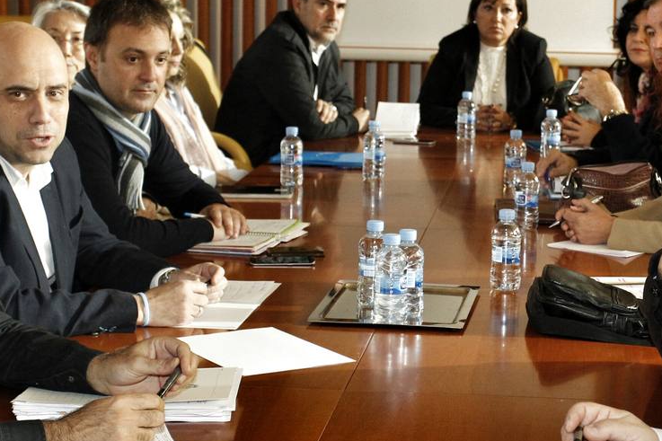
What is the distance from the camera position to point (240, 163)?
5.88 metres

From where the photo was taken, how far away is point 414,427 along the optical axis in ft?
6.42

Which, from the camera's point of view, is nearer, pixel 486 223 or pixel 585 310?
pixel 585 310

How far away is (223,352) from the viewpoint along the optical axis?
234cm

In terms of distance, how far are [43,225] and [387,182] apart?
1756 mm

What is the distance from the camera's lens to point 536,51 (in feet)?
21.0

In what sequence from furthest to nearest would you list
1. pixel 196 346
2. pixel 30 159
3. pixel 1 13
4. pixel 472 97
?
pixel 1 13, pixel 472 97, pixel 30 159, pixel 196 346

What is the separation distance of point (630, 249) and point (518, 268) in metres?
0.48

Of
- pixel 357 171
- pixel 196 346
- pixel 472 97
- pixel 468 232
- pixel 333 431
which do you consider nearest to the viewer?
pixel 333 431

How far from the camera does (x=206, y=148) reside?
5417mm

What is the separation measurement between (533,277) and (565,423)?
1.25m

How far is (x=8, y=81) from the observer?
280 centimetres

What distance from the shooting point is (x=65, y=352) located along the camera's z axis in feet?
7.14

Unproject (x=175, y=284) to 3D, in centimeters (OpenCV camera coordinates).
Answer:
(-31, 13, 257)

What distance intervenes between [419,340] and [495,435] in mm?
528

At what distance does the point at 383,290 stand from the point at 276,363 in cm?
41

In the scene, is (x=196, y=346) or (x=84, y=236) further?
(x=84, y=236)

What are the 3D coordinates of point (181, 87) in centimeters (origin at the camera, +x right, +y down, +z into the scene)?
(-63, -56, 541)

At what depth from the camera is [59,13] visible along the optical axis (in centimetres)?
514

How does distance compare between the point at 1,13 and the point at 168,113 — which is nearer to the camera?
the point at 168,113

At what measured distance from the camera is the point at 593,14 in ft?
23.9

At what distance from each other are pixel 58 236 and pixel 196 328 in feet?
1.90

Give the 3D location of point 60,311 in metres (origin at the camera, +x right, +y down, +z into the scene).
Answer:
(-0.53, 0.18, 2.54)
